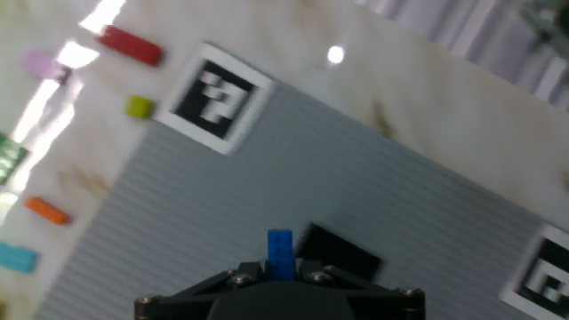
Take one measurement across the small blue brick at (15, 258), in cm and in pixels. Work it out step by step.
Physical size ≈ 1.6 cm
Edge pixels: (13, 268), (19, 247)
Size in pixels = √((19 − 13)² + (268 − 247)²) = 22 px
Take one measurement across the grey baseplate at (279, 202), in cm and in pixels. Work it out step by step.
Physical size ≈ 31.1 cm
Edge pixels: (105, 202), (508, 202)
Size in pixels = 508 − 105 = 403 px
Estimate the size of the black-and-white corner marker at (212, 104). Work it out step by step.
Physical size ≈ 7.0 cm
Edge pixels: (192, 138), (239, 61)
Size in pixels = √((239 − 192)² + (138 − 61)²) = 90 px
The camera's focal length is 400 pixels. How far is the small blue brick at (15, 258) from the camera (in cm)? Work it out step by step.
Depth = focal length × physical size / size in pixels = 400 × 1.6 / 22 = 29.1 cm
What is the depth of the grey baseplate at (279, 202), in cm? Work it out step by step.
Depth = focal length × physical size / size in pixels = 400 × 31.1 / 403 = 30.9 cm
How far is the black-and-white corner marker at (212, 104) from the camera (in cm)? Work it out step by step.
Depth = focal length × physical size / size in pixels = 400 × 7.0 / 90 = 31.1 cm
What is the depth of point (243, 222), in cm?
30.7
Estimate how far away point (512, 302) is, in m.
0.311
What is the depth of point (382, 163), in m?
0.315
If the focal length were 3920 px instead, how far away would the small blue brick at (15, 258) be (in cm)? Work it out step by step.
Depth = focal length × physical size / size in pixels = 3920 × 1.6 / 22 = 285.1 cm
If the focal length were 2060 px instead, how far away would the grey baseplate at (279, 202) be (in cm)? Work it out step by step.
Depth = focal length × physical size / size in pixels = 2060 × 31.1 / 403 = 159.0 cm
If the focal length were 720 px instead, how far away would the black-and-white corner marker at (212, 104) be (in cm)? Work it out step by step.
Depth = focal length × physical size / size in pixels = 720 × 7.0 / 90 = 56.0 cm
